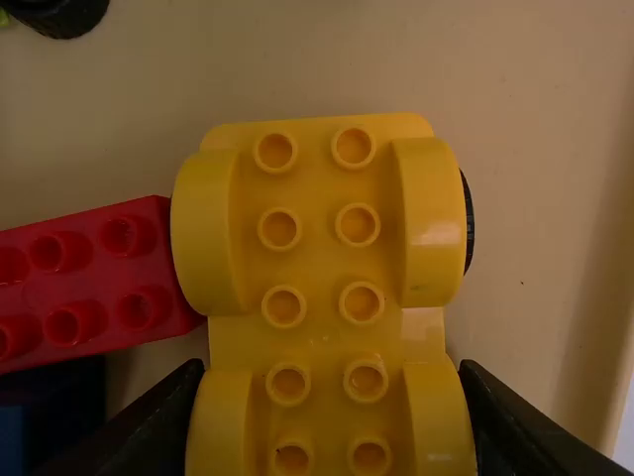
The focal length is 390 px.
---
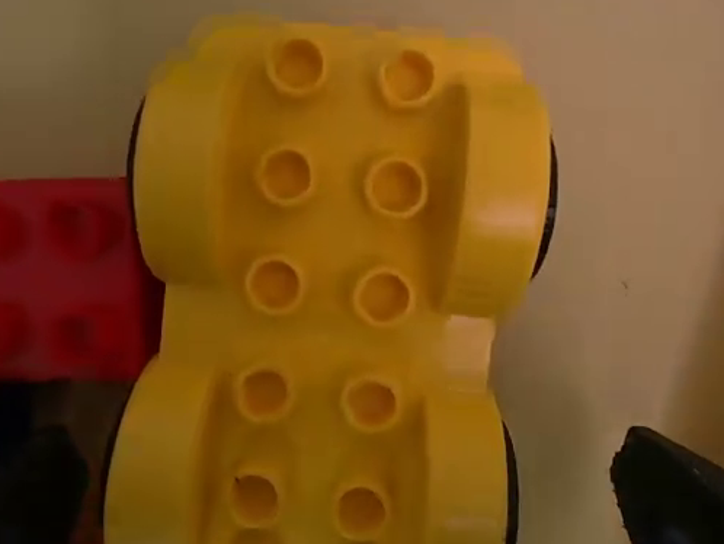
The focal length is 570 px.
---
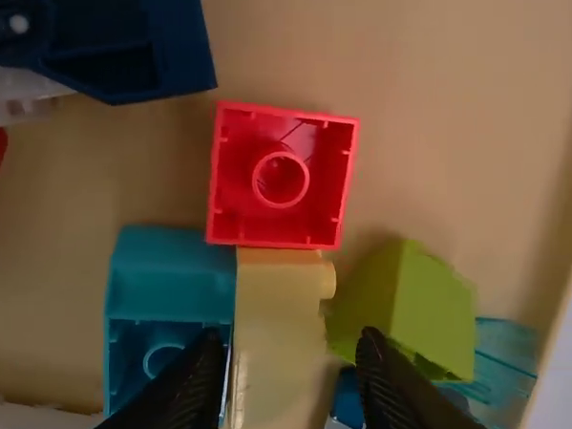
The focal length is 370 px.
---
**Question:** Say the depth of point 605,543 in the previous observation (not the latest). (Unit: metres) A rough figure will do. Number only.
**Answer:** 0.11

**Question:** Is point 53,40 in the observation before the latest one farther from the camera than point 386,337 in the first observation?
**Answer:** Yes.

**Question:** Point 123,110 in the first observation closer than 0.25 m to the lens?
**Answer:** Yes.

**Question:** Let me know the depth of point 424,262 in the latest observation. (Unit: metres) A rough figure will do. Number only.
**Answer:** 0.11

